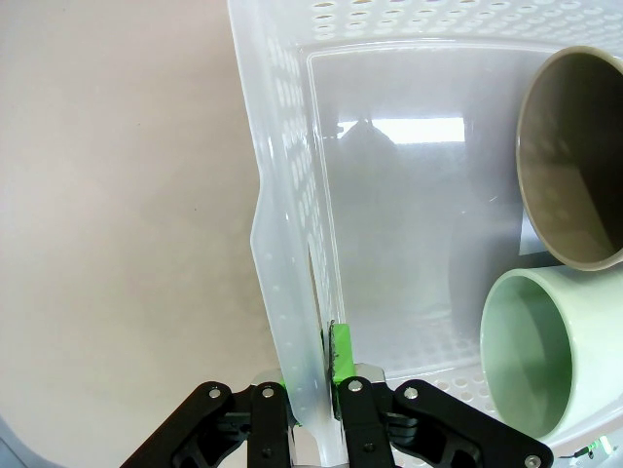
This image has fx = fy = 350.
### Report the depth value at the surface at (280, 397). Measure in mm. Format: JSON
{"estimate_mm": 94}

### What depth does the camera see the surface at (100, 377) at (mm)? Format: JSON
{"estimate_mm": 205}

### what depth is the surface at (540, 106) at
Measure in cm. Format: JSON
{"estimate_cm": 14.2}

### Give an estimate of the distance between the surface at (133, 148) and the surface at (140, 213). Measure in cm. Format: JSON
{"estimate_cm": 3.3}

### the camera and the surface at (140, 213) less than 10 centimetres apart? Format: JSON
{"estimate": false}

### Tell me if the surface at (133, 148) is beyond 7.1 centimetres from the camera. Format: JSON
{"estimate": true}

